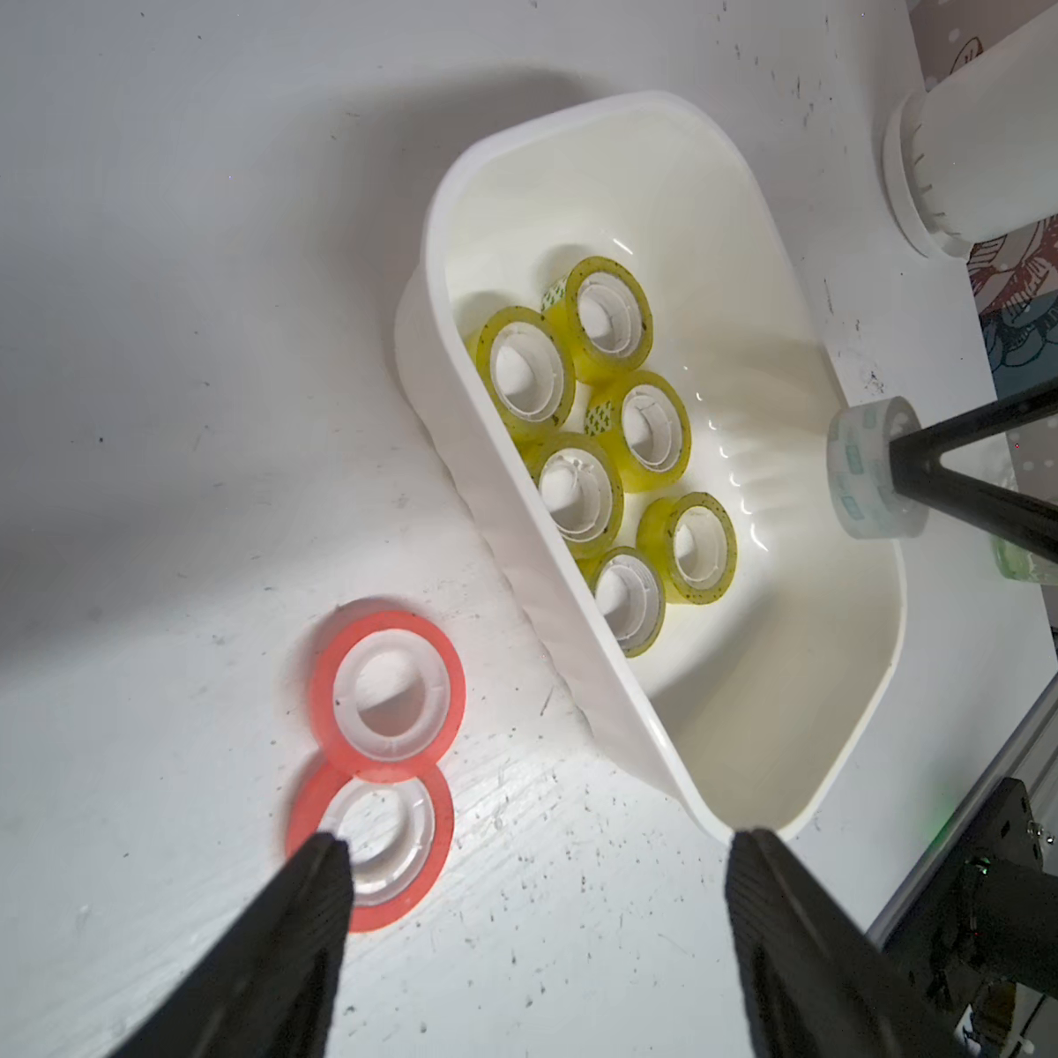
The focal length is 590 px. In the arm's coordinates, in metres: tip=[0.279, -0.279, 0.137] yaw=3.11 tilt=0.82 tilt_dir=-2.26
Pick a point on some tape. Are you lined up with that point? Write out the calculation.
Tape: at (686, 538)
Spot straight below the gripper: (353, 738)
Offset right in the image ≈ 0.156 m
Offset up in the image ≈ 0.069 m
Image right, in the arm's axes = (cos(yaw), sin(yaw)) = (cos(3.11), sin(3.11)) = (-1.000, 0.032)
Image up, in the arm's axes = (-sin(yaw), cos(yaw)) = (-0.032, -1.000)
Move = offset right · image right + offset up · image up = 0.156 · (-1.000, 0.032) + 0.069 · (-0.032, -1.000) = (-0.158, -0.064) m
Goal = tip + move = (0.279, -0.279) + (-0.158, -0.064) = (0.121, -0.343) m
Length of the move = √((-0.158)² + (-0.064)²) = 0.170 m
Lined up (within 0.02 m)? 0.170 ≥ 0.02, so no
